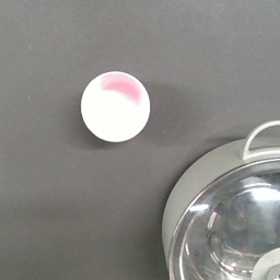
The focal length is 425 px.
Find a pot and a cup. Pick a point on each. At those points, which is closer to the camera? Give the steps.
Pot: at (276, 258), depth ≈ 42.2 cm
Cup: at (115, 106), depth ≈ 51.3 cm
Comparison: 42.2 < 51.3
Closer to the camera: pot
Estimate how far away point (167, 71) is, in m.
0.535
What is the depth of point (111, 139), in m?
0.495
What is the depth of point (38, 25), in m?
0.524
